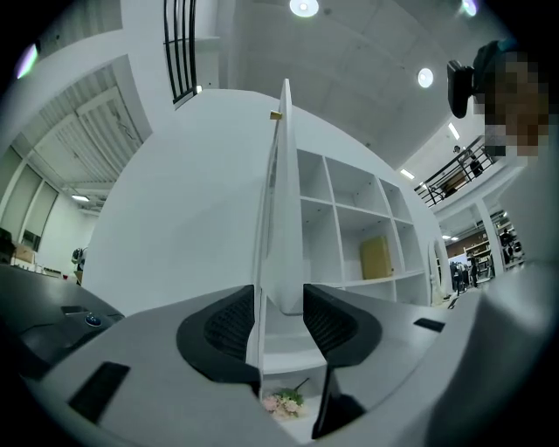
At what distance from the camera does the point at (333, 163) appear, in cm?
Around 70.0 centimetres
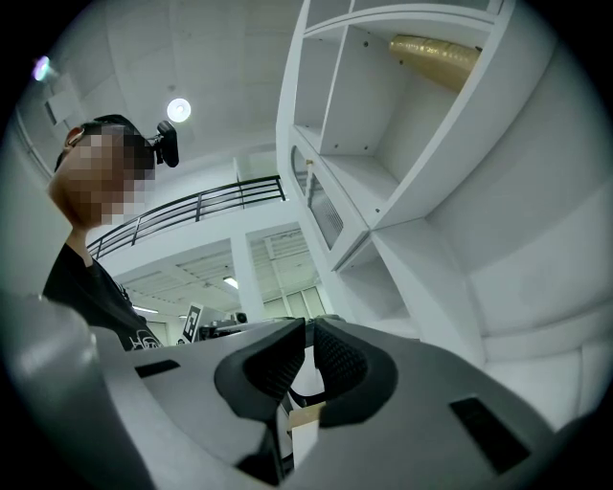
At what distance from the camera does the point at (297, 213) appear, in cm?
Around 206.1 centimetres
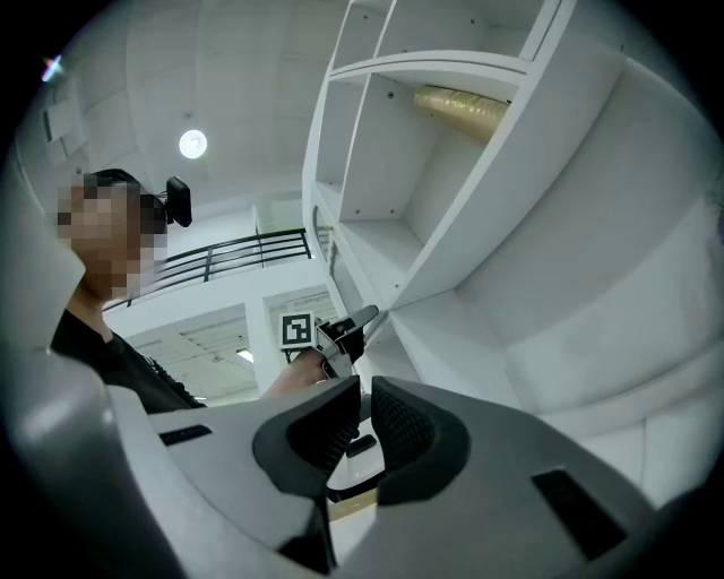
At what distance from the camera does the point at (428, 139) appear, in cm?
Around 35.9 centimetres
